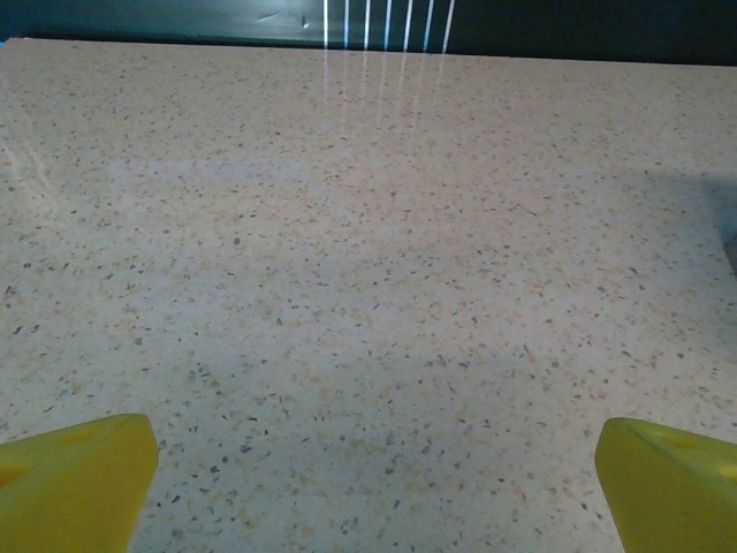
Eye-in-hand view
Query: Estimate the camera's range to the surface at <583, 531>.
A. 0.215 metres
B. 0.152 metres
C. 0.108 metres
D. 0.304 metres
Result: B. 0.152 metres
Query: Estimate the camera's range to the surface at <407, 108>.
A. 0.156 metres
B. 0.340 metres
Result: B. 0.340 metres
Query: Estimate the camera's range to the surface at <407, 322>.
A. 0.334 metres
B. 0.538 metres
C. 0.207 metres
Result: C. 0.207 metres
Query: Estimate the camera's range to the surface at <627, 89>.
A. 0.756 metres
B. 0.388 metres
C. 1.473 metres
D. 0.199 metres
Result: B. 0.388 metres
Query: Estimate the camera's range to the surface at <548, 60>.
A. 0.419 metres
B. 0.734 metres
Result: A. 0.419 metres
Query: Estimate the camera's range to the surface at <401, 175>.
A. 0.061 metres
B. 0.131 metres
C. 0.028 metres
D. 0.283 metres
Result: D. 0.283 metres
